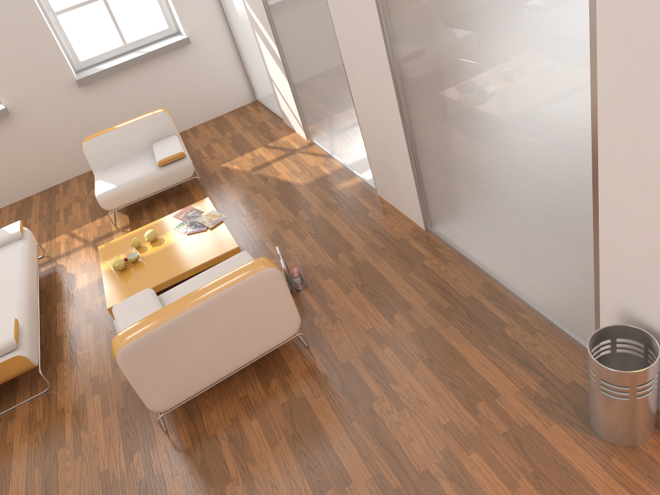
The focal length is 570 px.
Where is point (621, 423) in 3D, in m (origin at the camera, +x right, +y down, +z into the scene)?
(1.15, 0.69, 2.25)

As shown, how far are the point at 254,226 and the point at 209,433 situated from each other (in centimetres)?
200

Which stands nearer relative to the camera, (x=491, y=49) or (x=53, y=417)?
(x=491, y=49)

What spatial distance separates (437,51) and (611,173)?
111 centimetres

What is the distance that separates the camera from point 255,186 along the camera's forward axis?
17.1 feet

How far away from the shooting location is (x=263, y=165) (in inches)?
218

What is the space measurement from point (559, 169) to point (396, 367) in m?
1.30

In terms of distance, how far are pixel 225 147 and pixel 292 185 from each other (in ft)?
5.03

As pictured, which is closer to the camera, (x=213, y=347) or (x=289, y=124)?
(x=213, y=347)

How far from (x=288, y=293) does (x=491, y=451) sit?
125cm

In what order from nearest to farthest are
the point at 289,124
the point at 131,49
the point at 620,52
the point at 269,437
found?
the point at 620,52, the point at 269,437, the point at 289,124, the point at 131,49

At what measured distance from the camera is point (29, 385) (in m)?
3.73

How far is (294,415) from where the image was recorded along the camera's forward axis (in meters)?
2.93

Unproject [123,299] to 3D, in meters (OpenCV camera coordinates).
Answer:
(-1.44, 0.36, 3.98)

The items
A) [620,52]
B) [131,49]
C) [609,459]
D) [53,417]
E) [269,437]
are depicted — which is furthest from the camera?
[131,49]

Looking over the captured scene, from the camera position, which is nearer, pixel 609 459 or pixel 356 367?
pixel 609 459

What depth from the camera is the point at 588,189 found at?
222 centimetres

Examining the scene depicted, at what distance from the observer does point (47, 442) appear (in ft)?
10.7

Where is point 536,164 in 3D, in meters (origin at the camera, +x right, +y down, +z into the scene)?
(0.89, -0.36, 2.46)

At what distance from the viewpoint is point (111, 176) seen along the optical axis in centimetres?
542

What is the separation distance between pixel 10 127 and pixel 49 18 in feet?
4.16

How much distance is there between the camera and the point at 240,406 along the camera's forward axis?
10.1 ft

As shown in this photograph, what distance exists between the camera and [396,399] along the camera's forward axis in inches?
112
